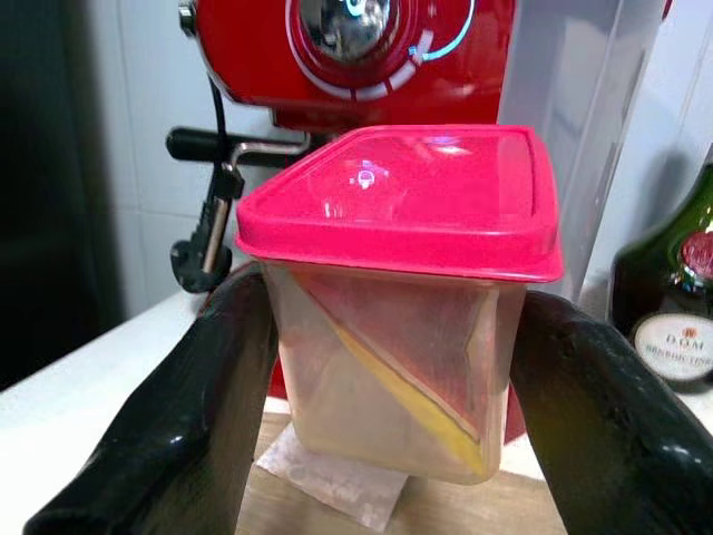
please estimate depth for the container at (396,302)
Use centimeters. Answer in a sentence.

The camera is separated from the container at (396,302) by 8.9 centimeters.

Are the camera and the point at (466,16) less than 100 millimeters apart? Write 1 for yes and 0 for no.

0

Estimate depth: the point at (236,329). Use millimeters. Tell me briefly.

The point at (236,329) is at a depth of 78 millimeters.

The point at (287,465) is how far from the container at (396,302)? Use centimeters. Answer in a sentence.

The segment joining the container at (396,302) and the point at (287,465) has a length of 17.6 centimeters.

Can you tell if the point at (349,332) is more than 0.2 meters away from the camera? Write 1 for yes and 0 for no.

0

